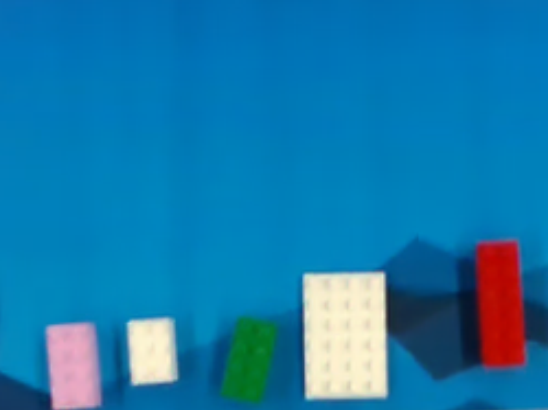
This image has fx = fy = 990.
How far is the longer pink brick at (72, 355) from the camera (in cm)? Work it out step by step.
Real size ≈ 3.3 cm
Endpoints: (70, 323), (77, 408)
Size in the image = sqrt((77 - 70)^2 + (408 - 323)^2) = 85 px
Distance from the camera = focal length * real size / size in the image = 990 * 3.3 / 85 = 38.4 cm
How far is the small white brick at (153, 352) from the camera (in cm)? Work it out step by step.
Real size ≈ 2.6 cm
Endpoints: (153, 319), (153, 384)
Size in the image = 384 - 319 = 65 px
Distance from the camera = focal length * real size / size in the image = 990 * 2.6 / 65 = 39.6 cm
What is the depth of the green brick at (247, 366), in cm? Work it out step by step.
Real size ≈ 3.1 cm
Endpoints: (241, 399), (257, 319)
Size in the image = sqrt((257 - 241)^2 + (399 - 319)^2) = 82 px
Distance from the camera = focal length * real size / size in the image = 990 * 3.1 / 82 = 37.4 cm
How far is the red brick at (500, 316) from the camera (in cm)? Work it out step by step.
Real size ≈ 4.8 cm
Endpoints: (496, 242), (503, 367)
Size in the image = sqrt((503 - 496)^2 + (367 - 242)^2) = 125 px
Distance from the camera = focal length * real size / size in the image = 990 * 4.8 / 125 = 38.0 cm
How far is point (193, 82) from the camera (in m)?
0.396
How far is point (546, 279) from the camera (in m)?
0.390
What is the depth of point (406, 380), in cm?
39.1
